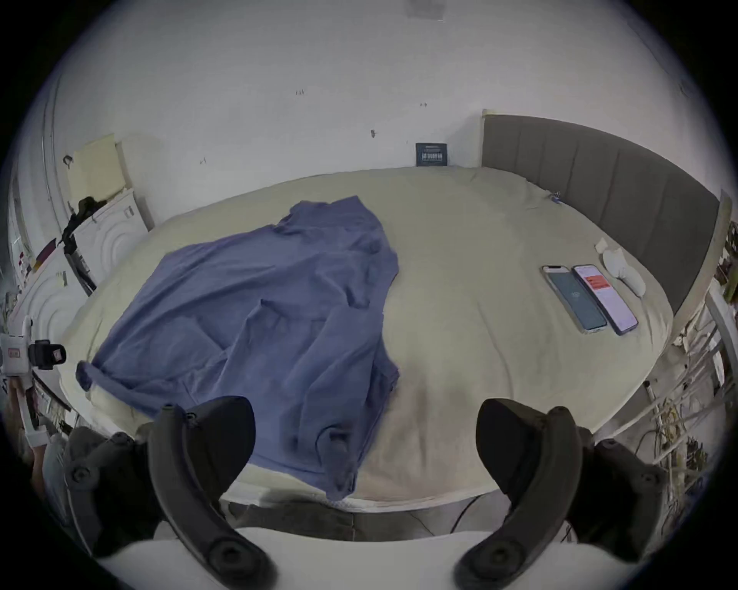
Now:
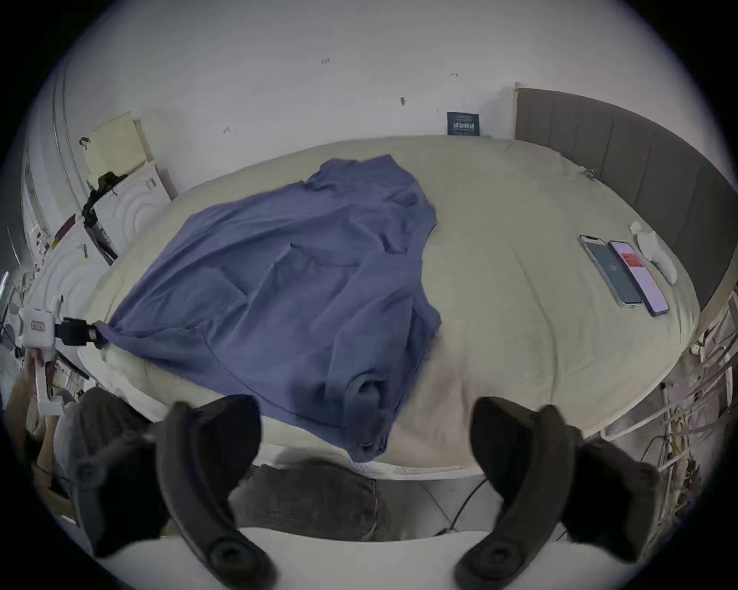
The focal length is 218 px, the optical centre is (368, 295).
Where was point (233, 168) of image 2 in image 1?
[209, 201]
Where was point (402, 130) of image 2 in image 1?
[372, 164]
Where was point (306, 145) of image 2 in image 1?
[279, 180]
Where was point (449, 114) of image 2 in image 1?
[417, 145]
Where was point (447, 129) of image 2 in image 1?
[416, 160]
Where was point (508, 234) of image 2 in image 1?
[469, 273]
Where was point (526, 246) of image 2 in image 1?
[488, 284]
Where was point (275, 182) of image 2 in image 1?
[246, 222]
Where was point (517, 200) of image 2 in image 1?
[481, 235]
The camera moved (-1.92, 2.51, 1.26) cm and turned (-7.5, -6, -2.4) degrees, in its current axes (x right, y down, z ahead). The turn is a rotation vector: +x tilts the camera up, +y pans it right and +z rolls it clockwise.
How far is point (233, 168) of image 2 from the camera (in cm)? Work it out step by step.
Match in image 1: (209, 201)
Lens distortion: too large to triangulate
Depth ≈ 102.5 cm
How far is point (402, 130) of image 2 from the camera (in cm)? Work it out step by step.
Match in image 1: (372, 164)
Lens distortion: too large to triangulate
Depth ≈ 90.0 cm
